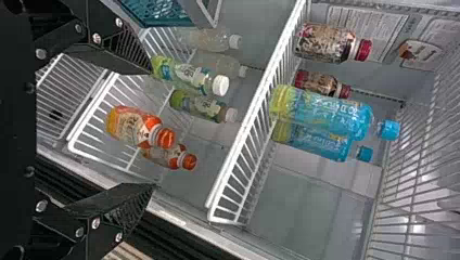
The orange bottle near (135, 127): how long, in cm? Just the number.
13.8
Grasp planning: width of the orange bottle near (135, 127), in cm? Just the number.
6.2
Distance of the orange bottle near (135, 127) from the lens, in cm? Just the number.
43.0
